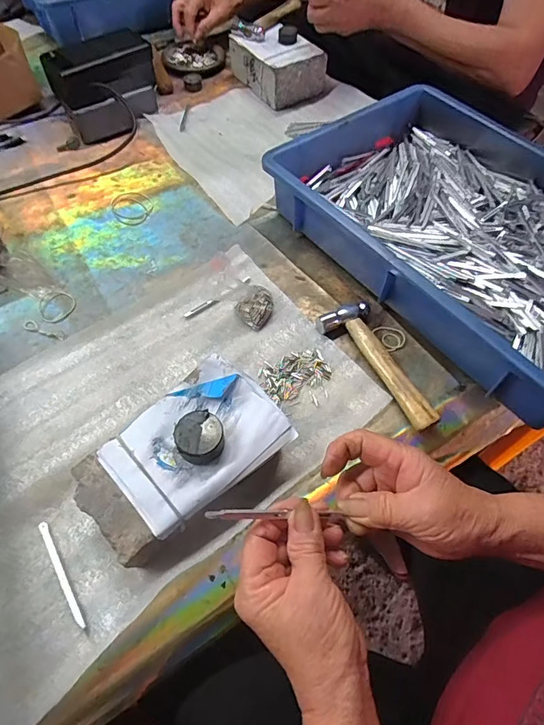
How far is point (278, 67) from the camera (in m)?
0.692
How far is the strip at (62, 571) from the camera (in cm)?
33.4
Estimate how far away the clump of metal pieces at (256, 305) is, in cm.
47.5
